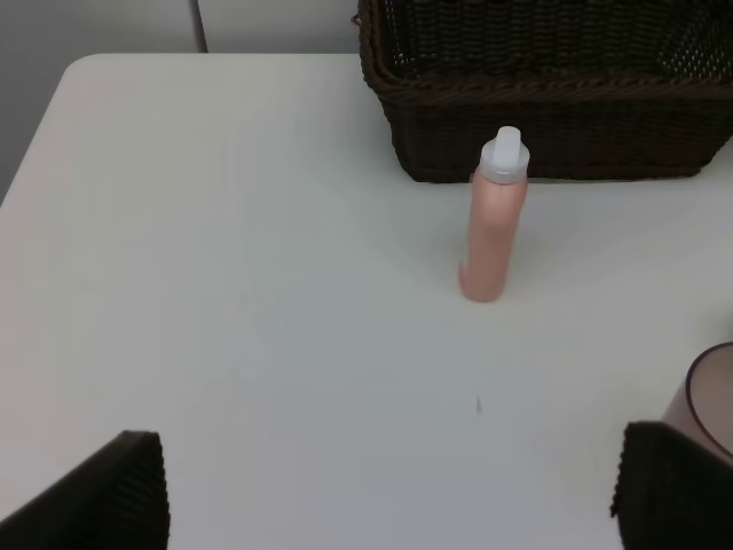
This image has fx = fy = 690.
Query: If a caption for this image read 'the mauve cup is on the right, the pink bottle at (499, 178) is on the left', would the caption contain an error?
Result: no
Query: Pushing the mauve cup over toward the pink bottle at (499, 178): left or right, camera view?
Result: left
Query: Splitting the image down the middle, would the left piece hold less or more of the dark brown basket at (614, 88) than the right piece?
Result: less
